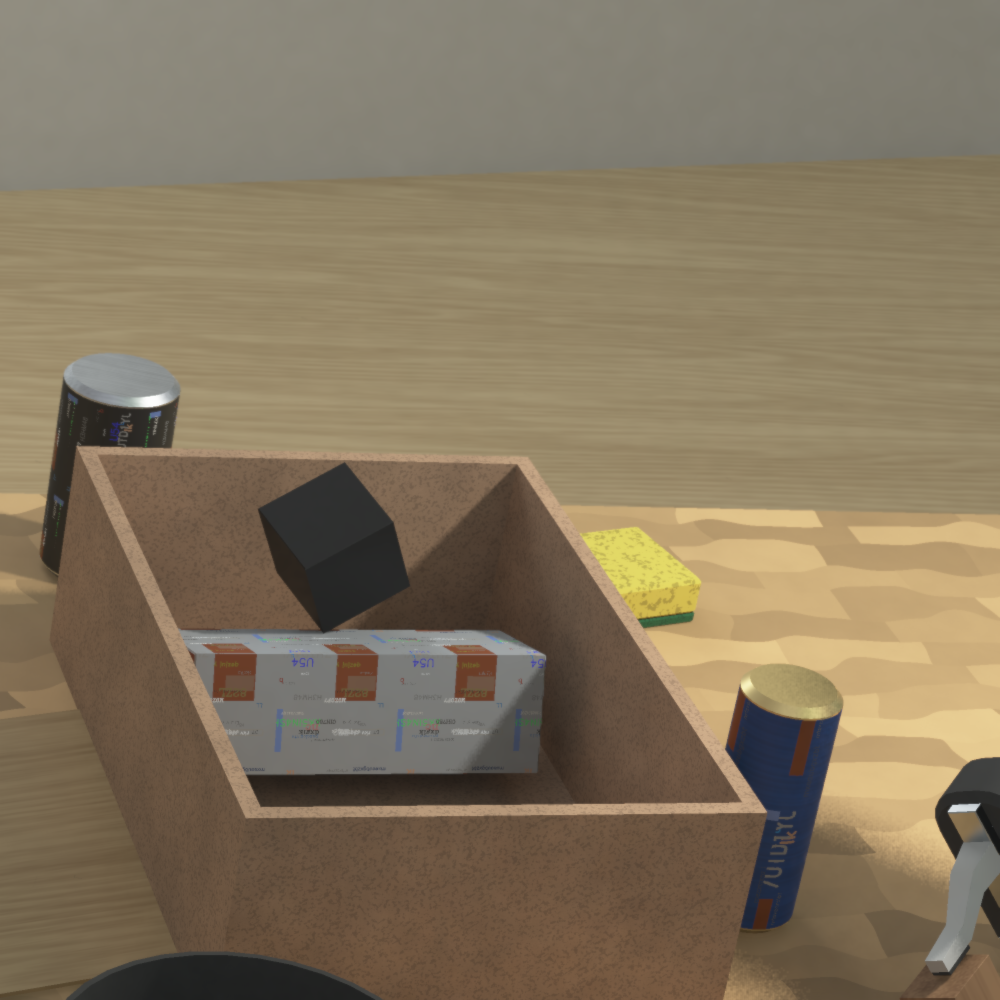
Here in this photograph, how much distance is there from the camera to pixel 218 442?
155.69 inches

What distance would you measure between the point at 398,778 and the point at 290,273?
2.407 meters

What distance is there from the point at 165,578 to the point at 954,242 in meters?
2.898

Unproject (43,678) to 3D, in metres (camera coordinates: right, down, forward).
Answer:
(-0.248, 0.097, 2.068)

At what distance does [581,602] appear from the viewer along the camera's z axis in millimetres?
2038

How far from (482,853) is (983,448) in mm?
2572

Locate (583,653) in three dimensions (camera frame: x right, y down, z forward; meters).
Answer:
(0.045, 0.082, 2.034)

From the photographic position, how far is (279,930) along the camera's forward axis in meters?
1.774

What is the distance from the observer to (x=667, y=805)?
71.55 inches

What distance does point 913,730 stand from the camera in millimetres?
2191

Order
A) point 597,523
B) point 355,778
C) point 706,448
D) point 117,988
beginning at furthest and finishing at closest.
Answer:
1. point 706,448
2. point 597,523
3. point 355,778
4. point 117,988

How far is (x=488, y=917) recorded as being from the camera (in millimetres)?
1807

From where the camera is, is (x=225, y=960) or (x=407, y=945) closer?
(x=225, y=960)

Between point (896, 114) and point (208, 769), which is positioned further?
point (896, 114)

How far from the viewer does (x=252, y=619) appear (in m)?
2.130

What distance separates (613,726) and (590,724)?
0.033m

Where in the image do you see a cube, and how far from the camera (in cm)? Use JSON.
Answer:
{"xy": [334, 547], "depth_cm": 199.5}

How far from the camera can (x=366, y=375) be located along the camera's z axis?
417.4 centimetres

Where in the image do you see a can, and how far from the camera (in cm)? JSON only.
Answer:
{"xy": [782, 776], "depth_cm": 191.3}
